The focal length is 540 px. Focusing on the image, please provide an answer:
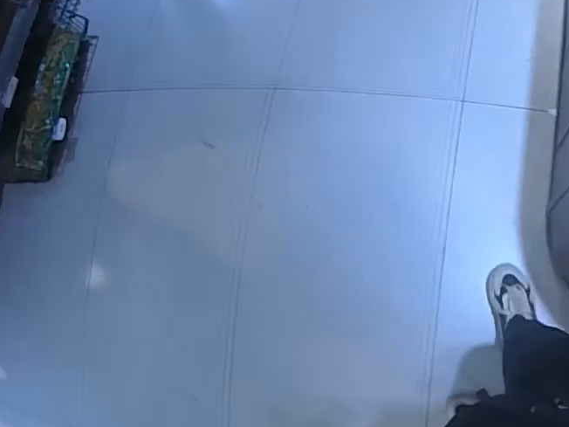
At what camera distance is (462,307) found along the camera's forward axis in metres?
1.450

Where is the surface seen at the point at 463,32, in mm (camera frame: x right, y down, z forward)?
(533, -592, 1599)

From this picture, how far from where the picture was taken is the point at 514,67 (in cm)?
153.7

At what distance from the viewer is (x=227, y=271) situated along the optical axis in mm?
1731

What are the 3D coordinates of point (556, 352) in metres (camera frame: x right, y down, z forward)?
(0.357, 0.187, 0.632)

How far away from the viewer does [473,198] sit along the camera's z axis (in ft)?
4.907

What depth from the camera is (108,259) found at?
1921 millimetres

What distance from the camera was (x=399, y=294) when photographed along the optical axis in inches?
60.35

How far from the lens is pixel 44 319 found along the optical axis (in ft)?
6.590

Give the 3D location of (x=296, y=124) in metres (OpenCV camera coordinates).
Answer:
(0.030, -0.283, 1.730)

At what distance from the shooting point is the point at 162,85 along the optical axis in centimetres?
196.4

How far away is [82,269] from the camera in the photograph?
1.937 m
